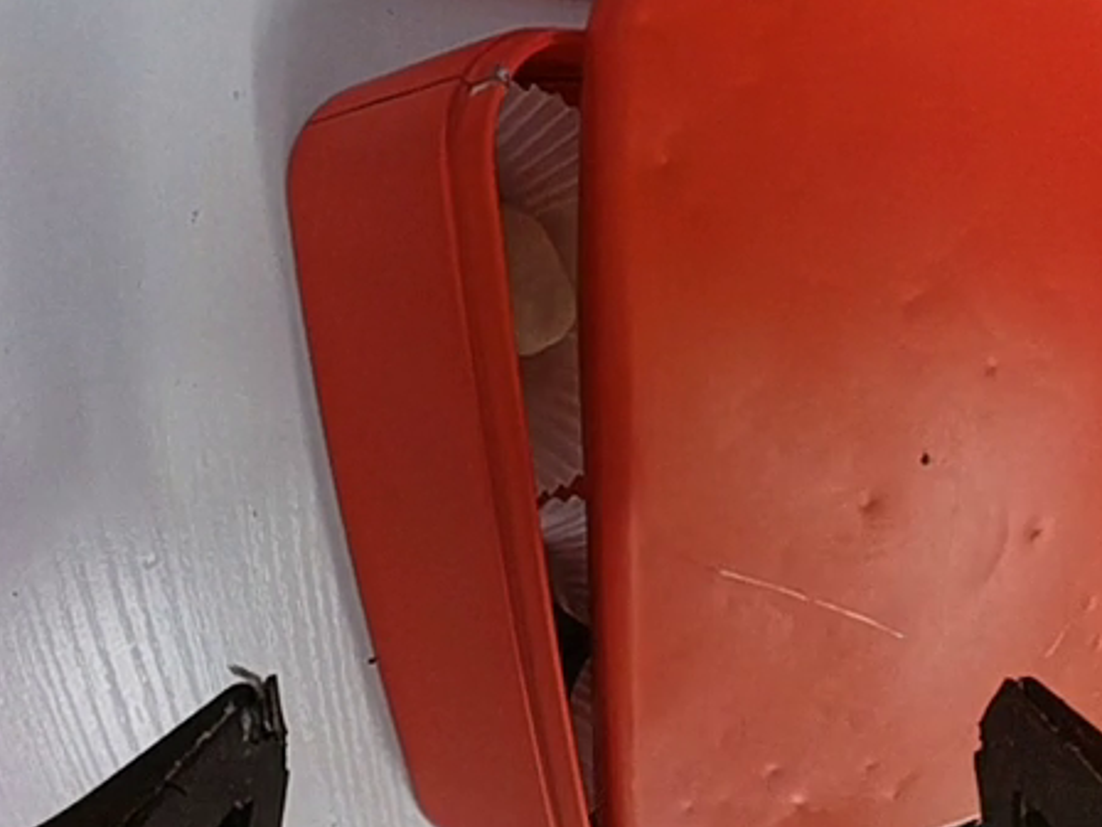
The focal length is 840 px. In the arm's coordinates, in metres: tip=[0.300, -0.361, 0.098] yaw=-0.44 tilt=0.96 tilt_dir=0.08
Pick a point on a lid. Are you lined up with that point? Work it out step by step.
Lid: at (955, 222)
Spot straight below the gripper: (284, 579)
Gap right in the picture ≈ 0.058 m
Gap up in the picture ≈ 0.066 m
Picture right, in the arm's axes = (cos(yaw), sin(yaw)) = (cos(-0.44), sin(-0.44)) = (0.905, -0.426)
Picture up, in the arm's axes = (-sin(yaw), cos(yaw)) = (0.426, 0.905)
Move = gap right × picture right + gap up × picture up = 0.058 × (0.905, -0.426) + 0.066 × (0.426, 0.905) = (0.081, 0.035) m
Target = tip + move = (0.300, -0.361) + (0.081, 0.035) = (0.381, -0.326) m
Length of the move = √(0.081² + 0.035²) = 0.088 m
Lined up (within 0.02 m)? 0.088 ≥ 0.02, so no
